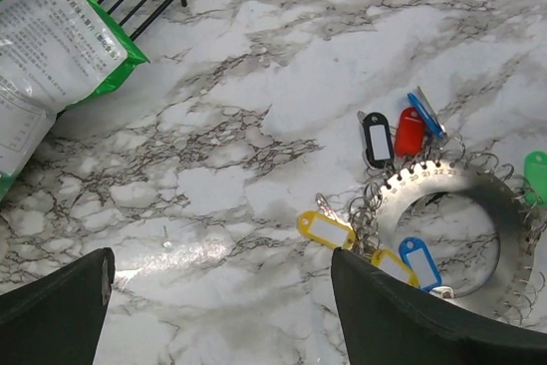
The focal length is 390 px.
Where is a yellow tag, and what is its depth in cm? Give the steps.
Location: (316, 225)
Edge pixels: (298, 218), (352, 243)
Span in the image = sqrt((352 - 298)^2 + (243 - 218)^2) = 60 px
Actual span ≈ 4.9 cm
Distance = focal length * actual span / span in the image = 390 * 4.9 / 60 = 31.9 cm
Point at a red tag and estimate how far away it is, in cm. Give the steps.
Location: (410, 131)
Edge pixels: (396, 130), (423, 136)
Span in the image = sqrt((423 - 396)^2 + (136 - 130)^2) = 28 px
Actual span ≈ 2.3 cm
Distance = focal length * actual span / span in the image = 390 * 2.3 / 28 = 32.0 cm
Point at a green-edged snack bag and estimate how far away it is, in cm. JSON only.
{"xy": [37, 50], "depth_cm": 25.2}
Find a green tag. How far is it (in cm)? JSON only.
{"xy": [537, 161], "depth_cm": 32.7}
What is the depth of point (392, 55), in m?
0.34
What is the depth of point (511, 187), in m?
0.33
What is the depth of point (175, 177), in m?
0.34
